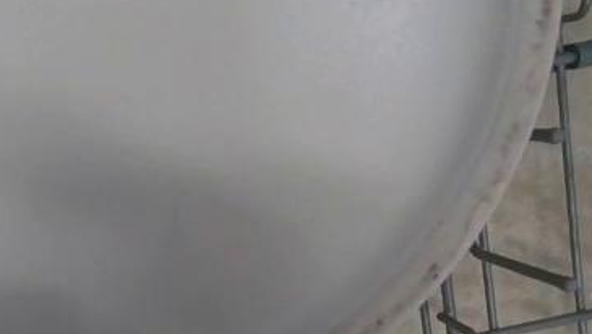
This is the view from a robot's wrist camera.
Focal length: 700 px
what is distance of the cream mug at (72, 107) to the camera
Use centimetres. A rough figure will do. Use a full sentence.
The depth of the cream mug at (72, 107) is 7 centimetres.

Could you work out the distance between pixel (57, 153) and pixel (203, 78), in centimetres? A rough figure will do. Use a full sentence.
The actual distance between pixel (57, 153) and pixel (203, 78) is close to 2 centimetres.

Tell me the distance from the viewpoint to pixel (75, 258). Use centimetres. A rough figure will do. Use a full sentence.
From the look of it, pixel (75, 258) is 7 centimetres from the camera.

